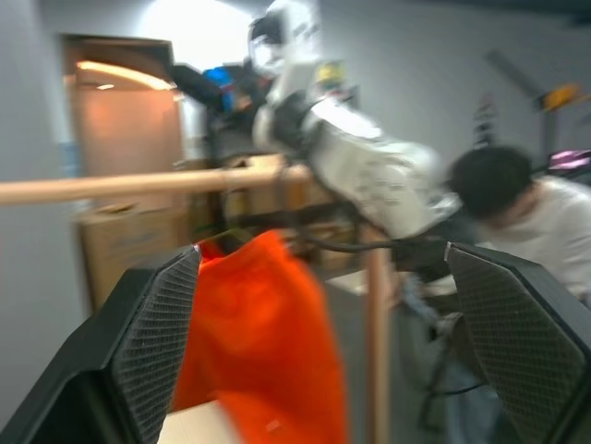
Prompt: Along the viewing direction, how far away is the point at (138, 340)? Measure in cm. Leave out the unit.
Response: 6.5

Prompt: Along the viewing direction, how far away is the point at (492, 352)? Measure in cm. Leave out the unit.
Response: 8.2

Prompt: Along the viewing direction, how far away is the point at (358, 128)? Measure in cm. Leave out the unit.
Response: 30.2

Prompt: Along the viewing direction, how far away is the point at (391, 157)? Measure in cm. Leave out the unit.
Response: 27.8

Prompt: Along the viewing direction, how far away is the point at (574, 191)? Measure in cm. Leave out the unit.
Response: 89.0

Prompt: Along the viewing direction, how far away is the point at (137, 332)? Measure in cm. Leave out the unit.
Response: 6.4

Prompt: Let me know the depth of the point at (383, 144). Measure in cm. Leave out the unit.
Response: 28.8

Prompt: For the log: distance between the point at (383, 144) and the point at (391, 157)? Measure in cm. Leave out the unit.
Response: 1.6

